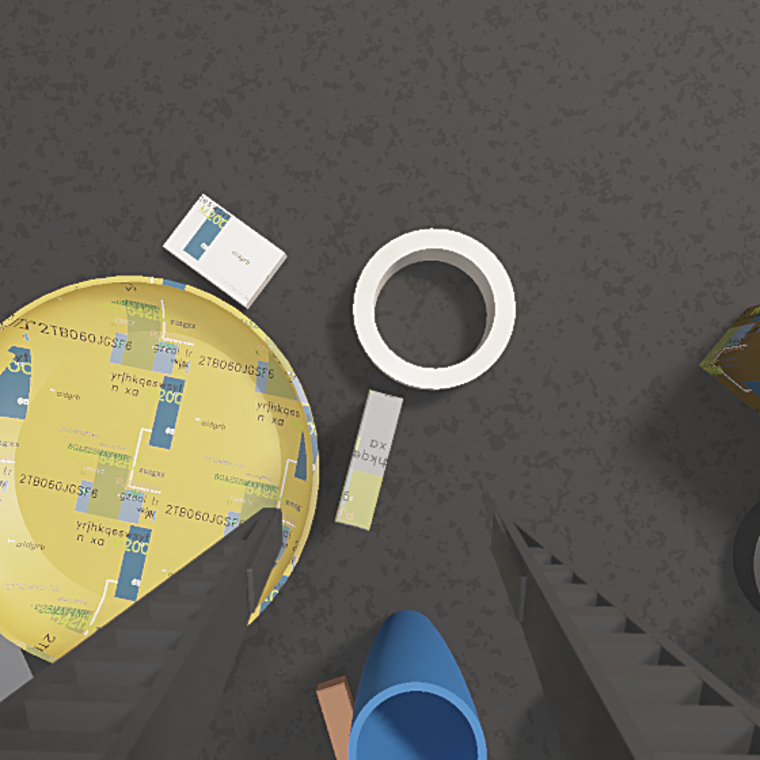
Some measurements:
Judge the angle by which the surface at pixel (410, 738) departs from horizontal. 84°.
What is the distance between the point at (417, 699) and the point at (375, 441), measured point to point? 0.168 m.
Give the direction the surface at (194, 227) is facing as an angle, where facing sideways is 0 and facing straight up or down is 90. 90°.
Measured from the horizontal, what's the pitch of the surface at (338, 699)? 0°.
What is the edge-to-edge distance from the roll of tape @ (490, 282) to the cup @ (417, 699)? 0.137 m.
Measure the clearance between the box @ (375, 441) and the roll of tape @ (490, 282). 0.011 m.
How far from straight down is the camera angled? 3°.
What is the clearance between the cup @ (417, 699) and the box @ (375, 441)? 0.066 m.
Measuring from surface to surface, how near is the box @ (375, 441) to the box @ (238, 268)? 0.104 m.
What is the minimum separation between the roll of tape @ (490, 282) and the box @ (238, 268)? 0.055 m.
